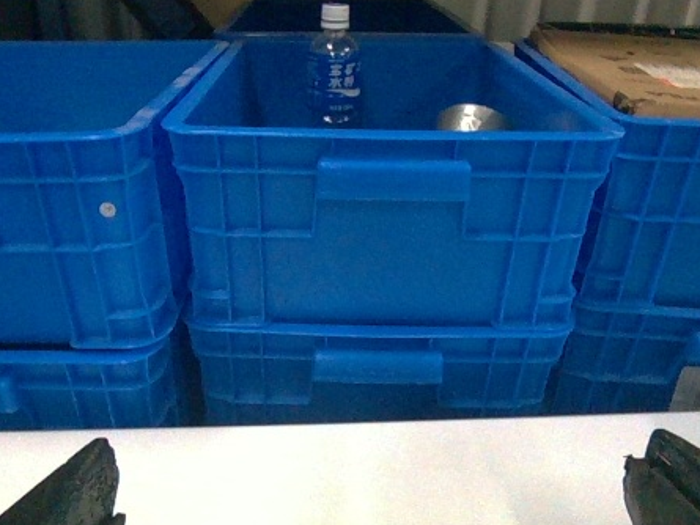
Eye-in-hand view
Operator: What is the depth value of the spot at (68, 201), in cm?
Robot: 40.9 cm
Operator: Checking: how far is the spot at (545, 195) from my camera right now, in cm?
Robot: 45.7 cm
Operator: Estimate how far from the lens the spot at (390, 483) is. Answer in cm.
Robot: 42.5 cm
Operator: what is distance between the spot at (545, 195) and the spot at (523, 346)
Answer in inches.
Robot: 5.0 in
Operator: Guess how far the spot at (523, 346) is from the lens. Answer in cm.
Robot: 51.2 cm
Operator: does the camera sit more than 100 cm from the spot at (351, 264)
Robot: no
